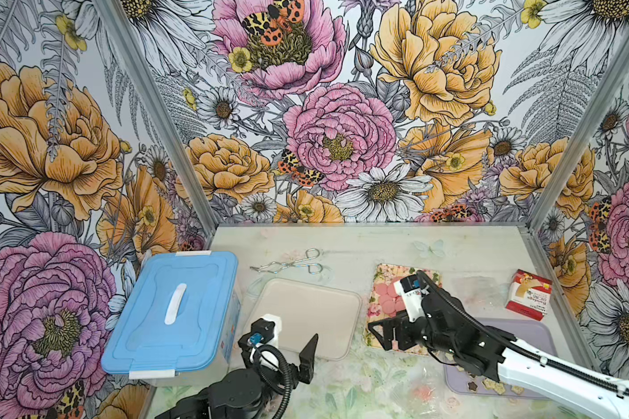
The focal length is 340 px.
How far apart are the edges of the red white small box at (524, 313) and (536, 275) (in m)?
0.13
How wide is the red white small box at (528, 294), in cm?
11.7
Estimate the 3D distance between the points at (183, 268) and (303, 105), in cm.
55.1
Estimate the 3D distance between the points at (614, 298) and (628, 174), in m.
0.32
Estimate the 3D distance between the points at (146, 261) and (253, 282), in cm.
29.6
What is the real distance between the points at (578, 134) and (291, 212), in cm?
95.1
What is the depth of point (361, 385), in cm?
86.9
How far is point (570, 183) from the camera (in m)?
1.07
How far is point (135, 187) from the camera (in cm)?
85.7
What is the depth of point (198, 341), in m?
0.75
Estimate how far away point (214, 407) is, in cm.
45.1
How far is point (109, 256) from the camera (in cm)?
77.2
